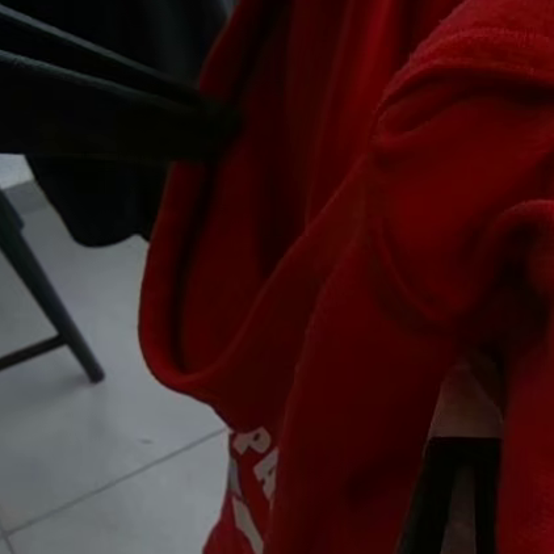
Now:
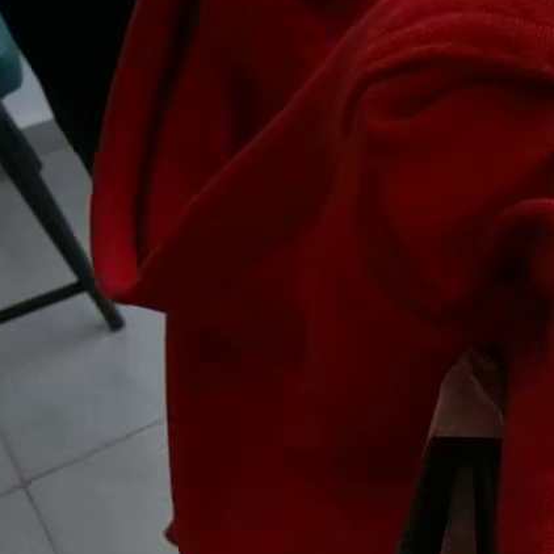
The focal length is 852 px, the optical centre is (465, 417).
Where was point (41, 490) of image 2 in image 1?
[22, 541]
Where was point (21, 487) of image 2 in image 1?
[2, 538]
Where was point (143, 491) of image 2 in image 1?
[122, 543]
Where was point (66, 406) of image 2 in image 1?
[47, 457]
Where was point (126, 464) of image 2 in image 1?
[107, 513]
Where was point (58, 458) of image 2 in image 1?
[39, 509]
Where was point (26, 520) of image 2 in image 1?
out of view
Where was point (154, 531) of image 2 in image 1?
out of view
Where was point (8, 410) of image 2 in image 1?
out of view
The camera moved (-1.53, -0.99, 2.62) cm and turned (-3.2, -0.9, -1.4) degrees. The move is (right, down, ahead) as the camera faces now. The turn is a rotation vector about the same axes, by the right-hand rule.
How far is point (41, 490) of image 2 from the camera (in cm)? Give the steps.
Match in image 1: (22, 541)
Lens distortion: too large to triangulate
Depth ≈ 131.5 cm
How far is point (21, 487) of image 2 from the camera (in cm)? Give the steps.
Match in image 1: (2, 538)
Lens distortion: too large to triangulate
Depth ≈ 131.4 cm
